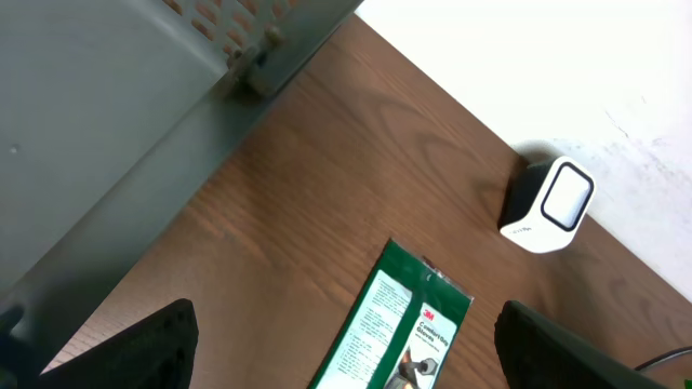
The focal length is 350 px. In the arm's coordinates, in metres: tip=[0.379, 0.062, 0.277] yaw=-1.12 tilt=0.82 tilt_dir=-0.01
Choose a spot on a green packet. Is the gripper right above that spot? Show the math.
Green packet: at (397, 334)
Going straight down, the gripper lands at: (218, 294)
Error right in the image: about 0.197 m
Error up in the image: about -0.042 m
Image right, in the arm's axes = (cos(yaw), sin(yaw)) = (cos(-1.12), sin(-1.12)) = (0.436, -0.900)
Image up, in the arm's axes = (-sin(yaw), cos(yaw)) = (0.900, 0.436)
Move = error right * image right + error up * image up = 0.197 * (0.436, -0.900) + (-0.042) * (0.900, 0.436) = (0.048, -0.196) m
Goal = tip + move = (0.379, 0.062) + (0.048, -0.196) = (0.427, -0.134) m
Distance to move = sqrt(0.048^2 + (-0.196)^2) = 0.202 m
Lined up (within 0.02 m)? 0.202 >= 0.02, so no
